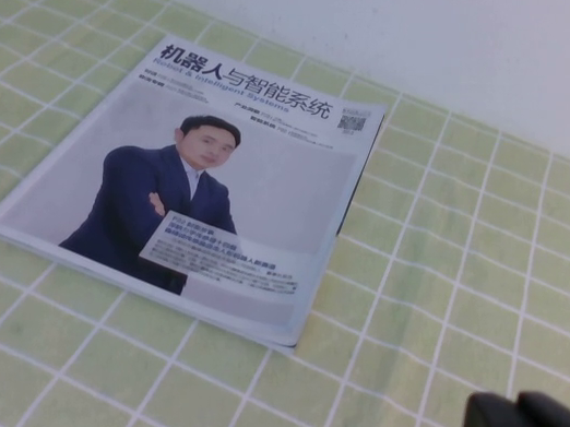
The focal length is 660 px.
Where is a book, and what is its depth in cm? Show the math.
Location: (198, 192)
Endpoints: (73, 129), (339, 230)
Size in pixels = sqrt((339 - 73)^2 + (230 - 129)^2) = 285 px
Physical size ≈ 21.2 cm
Depth = focal length * physical size / size in pixels = 660 * 21.2 / 285 = 49.1 cm
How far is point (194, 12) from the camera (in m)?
0.639
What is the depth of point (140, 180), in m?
0.479
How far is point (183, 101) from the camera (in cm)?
54.8
